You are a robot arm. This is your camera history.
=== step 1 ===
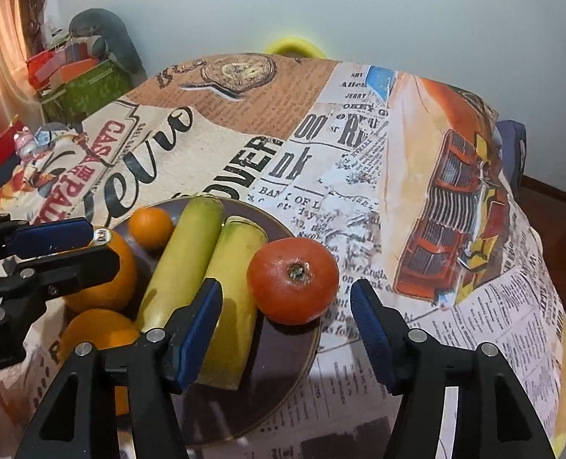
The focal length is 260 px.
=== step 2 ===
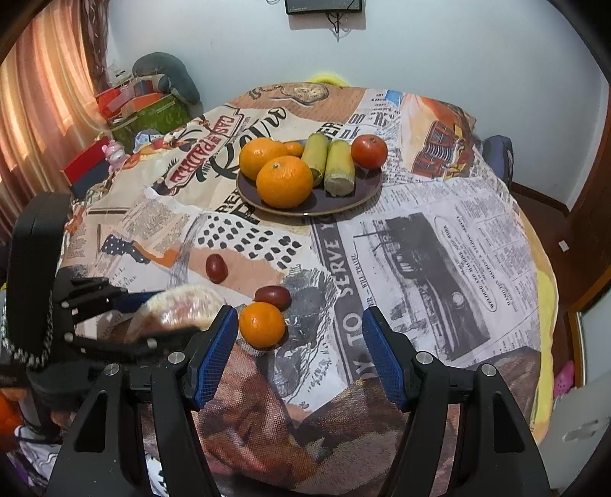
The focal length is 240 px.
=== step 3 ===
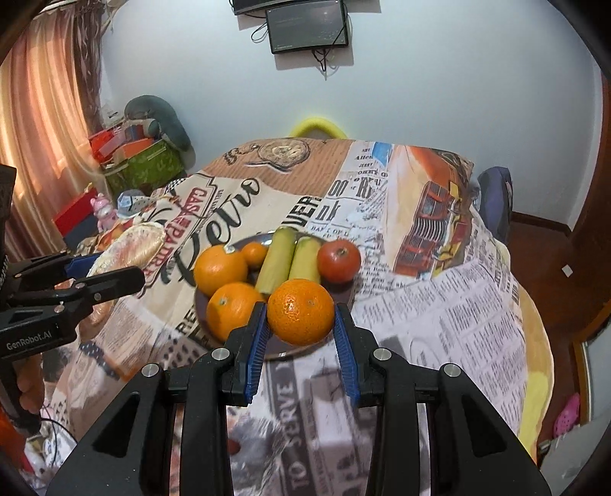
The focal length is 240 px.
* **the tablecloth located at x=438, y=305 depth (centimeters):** 24
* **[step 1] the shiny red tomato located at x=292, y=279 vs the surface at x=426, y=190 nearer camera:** shiny red tomato located at x=292, y=279
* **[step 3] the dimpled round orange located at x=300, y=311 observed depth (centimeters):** 10
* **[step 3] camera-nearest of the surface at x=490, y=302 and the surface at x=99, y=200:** surface at x=490, y=302
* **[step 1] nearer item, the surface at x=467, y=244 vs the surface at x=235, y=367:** surface at x=235, y=367
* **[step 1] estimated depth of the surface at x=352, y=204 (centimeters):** 23
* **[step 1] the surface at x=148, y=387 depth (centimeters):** 5
